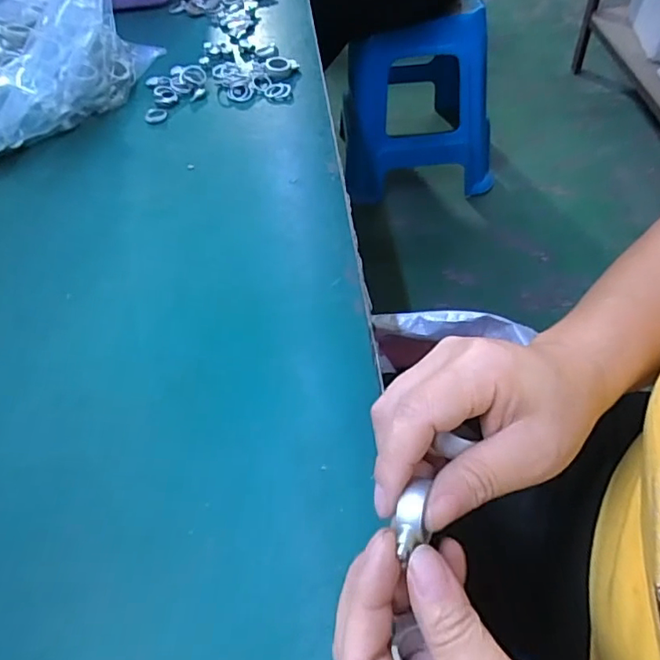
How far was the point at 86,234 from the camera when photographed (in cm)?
42.0

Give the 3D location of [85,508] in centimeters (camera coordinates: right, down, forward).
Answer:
(-12.8, 9.1, 30.3)

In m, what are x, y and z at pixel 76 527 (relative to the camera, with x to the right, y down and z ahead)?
(-0.130, 0.099, 0.298)

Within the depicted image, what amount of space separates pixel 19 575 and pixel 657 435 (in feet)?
1.030

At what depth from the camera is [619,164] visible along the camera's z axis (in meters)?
1.281

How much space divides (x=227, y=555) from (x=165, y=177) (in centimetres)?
30.8

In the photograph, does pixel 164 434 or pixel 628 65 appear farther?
pixel 628 65

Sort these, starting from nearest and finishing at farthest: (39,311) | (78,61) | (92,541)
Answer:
1. (92,541)
2. (39,311)
3. (78,61)

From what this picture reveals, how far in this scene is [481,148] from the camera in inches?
49.81

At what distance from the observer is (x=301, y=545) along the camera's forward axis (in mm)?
282

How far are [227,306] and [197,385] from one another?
0.062 meters

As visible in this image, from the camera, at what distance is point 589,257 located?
1.217 m

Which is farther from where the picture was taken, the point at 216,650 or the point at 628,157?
the point at 628,157

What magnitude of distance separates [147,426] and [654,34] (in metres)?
1.492

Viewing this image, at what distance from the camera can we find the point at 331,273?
0.368 meters

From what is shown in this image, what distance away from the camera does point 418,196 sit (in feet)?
4.362

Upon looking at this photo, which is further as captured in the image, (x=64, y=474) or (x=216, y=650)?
(x=64, y=474)

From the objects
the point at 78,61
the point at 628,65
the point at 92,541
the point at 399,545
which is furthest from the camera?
the point at 628,65

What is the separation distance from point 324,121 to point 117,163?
19.3cm

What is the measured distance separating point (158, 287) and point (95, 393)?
8.5 cm

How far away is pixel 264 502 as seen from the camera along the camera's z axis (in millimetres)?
295

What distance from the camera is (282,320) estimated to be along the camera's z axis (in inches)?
13.98

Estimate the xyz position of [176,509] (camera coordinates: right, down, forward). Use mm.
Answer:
(-80, 92, 298)
